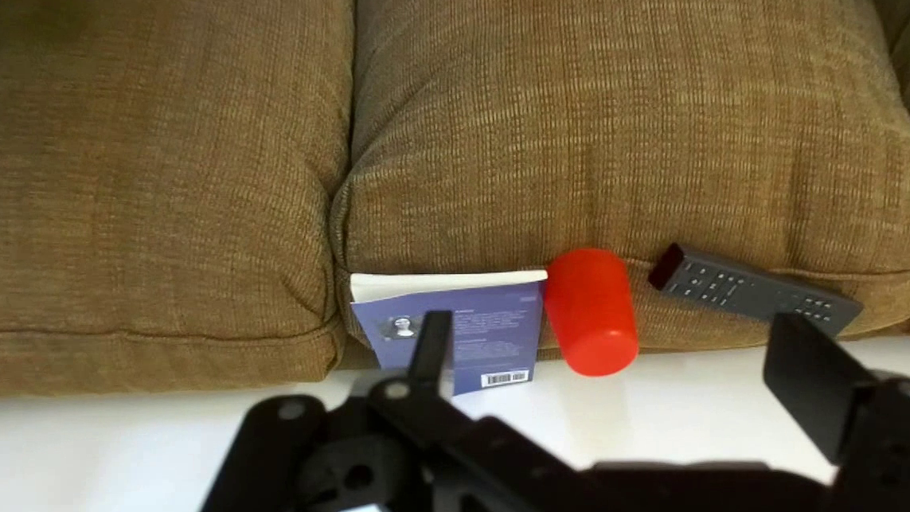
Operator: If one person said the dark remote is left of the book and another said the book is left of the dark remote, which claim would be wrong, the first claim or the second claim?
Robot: the first claim
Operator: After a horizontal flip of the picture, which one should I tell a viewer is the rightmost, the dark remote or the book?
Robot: the book
